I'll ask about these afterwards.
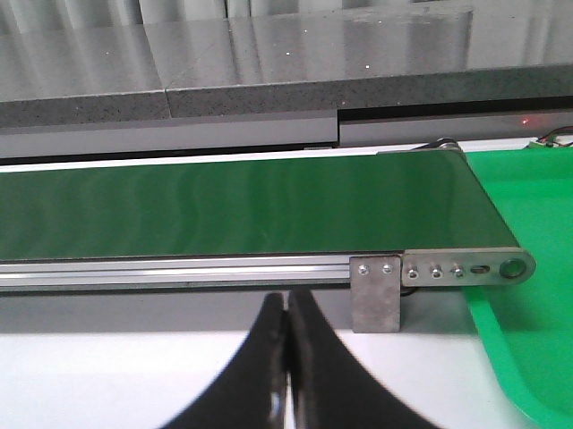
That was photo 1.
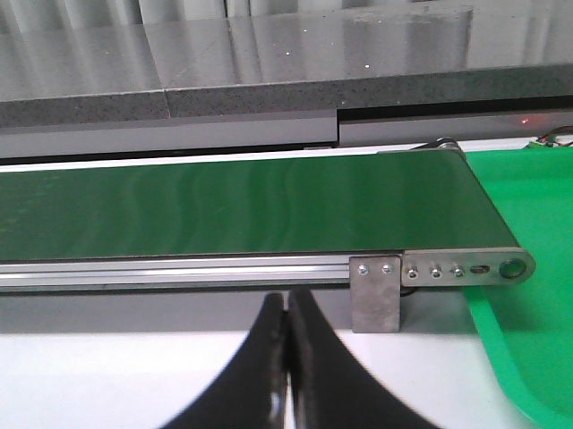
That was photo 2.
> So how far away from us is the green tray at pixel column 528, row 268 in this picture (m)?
0.273 m
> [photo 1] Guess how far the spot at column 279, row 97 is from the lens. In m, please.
0.549 m
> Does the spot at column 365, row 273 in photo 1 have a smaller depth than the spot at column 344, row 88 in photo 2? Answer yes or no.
yes
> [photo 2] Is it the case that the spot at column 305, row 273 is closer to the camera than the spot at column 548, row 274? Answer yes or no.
yes
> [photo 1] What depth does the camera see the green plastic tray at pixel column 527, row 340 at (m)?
0.292 m
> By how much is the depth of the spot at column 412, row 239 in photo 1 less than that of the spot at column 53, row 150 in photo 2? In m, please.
0.326 m
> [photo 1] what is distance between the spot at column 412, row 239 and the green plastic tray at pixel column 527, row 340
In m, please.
0.101 m
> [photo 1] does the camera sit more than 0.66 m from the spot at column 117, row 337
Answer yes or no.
no
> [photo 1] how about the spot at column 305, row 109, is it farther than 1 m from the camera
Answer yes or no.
no
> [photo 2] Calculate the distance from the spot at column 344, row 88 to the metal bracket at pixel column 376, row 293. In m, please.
0.314 m
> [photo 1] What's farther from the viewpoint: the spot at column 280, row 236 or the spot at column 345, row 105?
the spot at column 345, row 105
